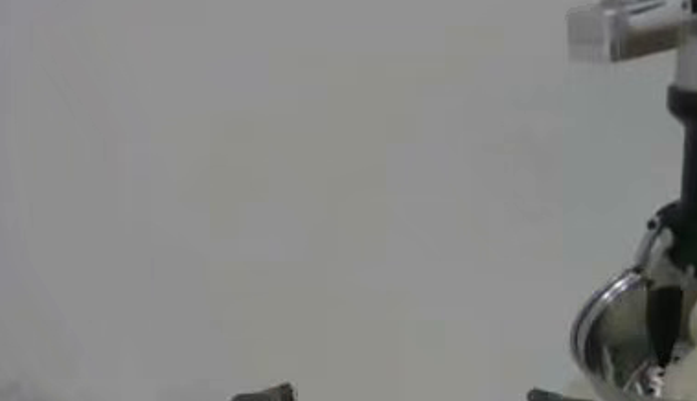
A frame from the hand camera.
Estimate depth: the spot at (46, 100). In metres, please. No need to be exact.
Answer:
0.75 metres.
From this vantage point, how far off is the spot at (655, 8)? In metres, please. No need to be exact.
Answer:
0.29 metres.
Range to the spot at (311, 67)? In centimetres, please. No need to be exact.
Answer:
71 centimetres.
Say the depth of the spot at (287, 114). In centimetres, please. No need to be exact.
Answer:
72 centimetres.
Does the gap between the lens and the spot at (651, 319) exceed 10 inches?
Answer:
Yep.
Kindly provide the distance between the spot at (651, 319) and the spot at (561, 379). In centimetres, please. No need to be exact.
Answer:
35 centimetres.
